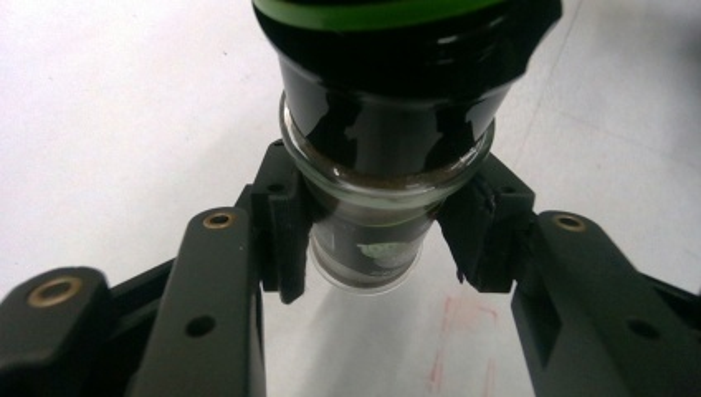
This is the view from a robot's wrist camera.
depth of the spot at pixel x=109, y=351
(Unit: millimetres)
Around 61 millimetres

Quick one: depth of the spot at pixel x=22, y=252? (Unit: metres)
Around 0.174 metres

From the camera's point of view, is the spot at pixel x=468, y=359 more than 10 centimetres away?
Yes

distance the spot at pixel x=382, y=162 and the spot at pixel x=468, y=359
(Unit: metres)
Around 0.127 metres

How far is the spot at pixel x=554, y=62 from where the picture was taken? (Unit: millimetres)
Around 263 millimetres

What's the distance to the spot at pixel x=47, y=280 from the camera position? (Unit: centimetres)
Around 6.1 centimetres

